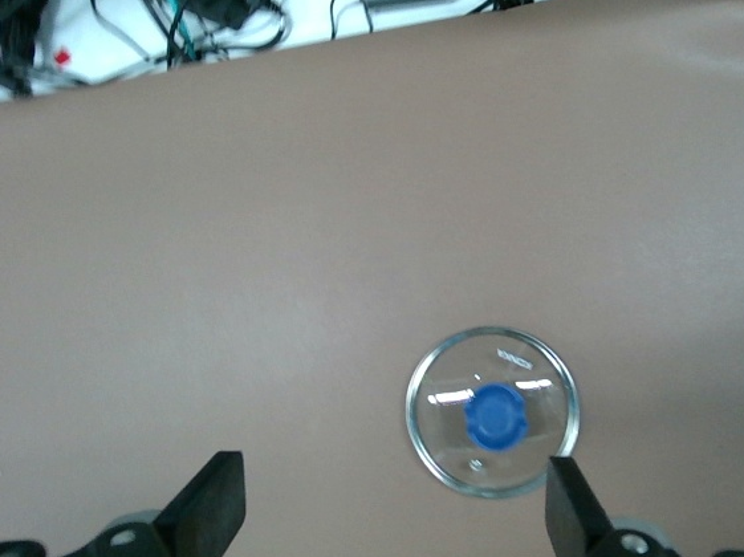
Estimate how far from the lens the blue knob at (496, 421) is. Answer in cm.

47.3 cm.

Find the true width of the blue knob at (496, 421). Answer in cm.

5.4 cm.

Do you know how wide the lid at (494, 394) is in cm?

17.4 cm.

